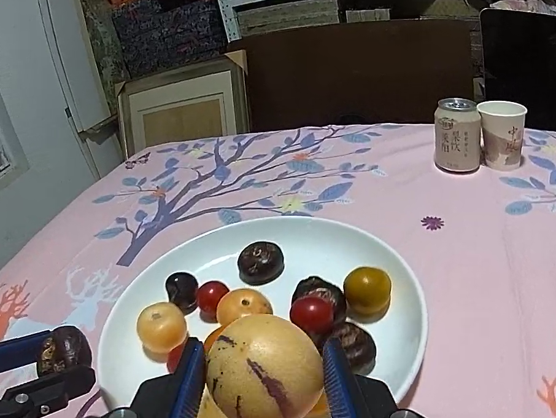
If the aim is to nudge the paper cup so it ends up nearer the red tomato seen at 312,315, should the gripper contact the paper cup on its left or right side from the camera's perspective?
[A] left
[B] right
[B]
Would pulling the paper cup to the right bring it closer to the centre of the photo?
[A] no
[B] yes
[A]
Sorting objects by depth in ascending order, with depth measured from the camera, which comes last, the paper cup or the red tomato seen at 312,315?
[A] the red tomato
[B] the paper cup
[B]
Would the paper cup take up more of the picture if it were relocated to the red tomato seen at 312,315's position?
[A] yes
[B] no
[A]
